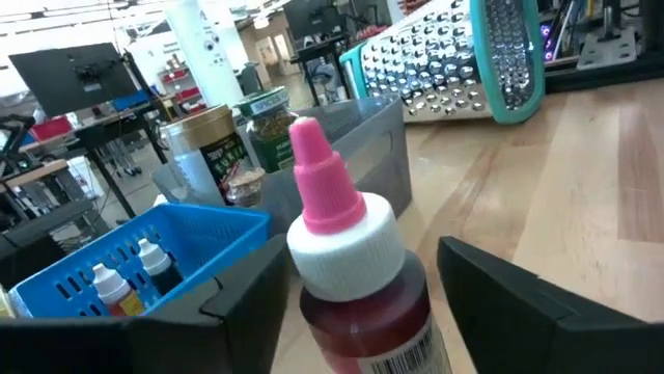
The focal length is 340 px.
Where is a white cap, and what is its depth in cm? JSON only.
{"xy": [156, 260], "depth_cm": 24.0}
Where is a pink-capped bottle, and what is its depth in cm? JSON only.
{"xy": [365, 306], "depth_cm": 7.6}
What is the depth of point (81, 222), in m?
2.371
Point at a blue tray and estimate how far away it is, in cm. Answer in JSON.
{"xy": [209, 235], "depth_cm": 24.9}
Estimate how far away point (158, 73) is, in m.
5.095
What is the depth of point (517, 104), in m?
0.332
